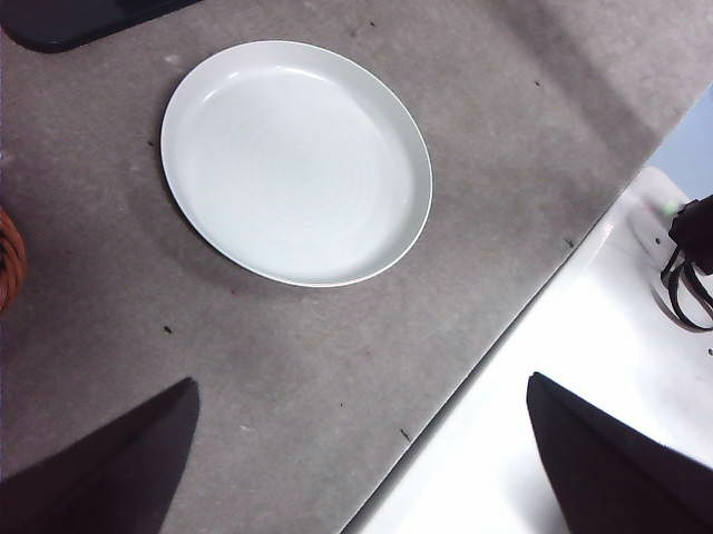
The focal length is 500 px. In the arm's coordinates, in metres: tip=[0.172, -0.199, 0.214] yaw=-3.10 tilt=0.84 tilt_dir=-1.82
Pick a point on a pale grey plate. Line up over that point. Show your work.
Pale grey plate: pixel (295, 161)
Going straight down, the gripper lands at: (263, 455)
Error right in the image: about 0.004 m
Error up in the image: about 0.194 m
Image right, in the arm's axes = (cos(yaw), sin(yaw)) = (cos(-3.10), sin(-3.10)) = (-0.999, -0.042)
Image up, in the arm's axes = (-sin(yaw), cos(yaw)) = (0.042, -0.999)
Move = error right * image right + error up * image up = 0.004 * (-0.999, -0.042) + 0.194 * (0.042, -0.999) = (0.004, -0.194) m
Goal = tip + move = (0.172, -0.199) + (0.004, -0.194) = (0.176, -0.393) m
Distance to move = sqrt(0.004^2 + (-0.194)^2) = 0.194 m
Lined up before moving (within 0.02 m)? 0.194 >= 0.02, so no
